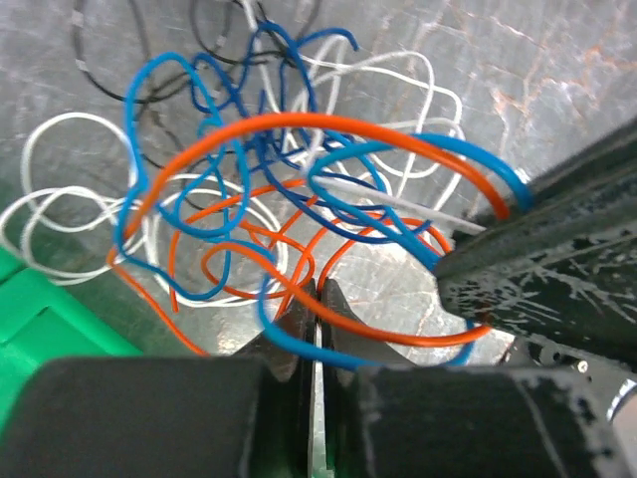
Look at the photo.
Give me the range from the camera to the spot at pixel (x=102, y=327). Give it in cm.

Approx. 15 cm.

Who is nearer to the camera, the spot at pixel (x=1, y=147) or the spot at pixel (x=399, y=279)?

The spot at pixel (x=1, y=147).

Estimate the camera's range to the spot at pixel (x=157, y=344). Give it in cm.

Approx. 19 cm.

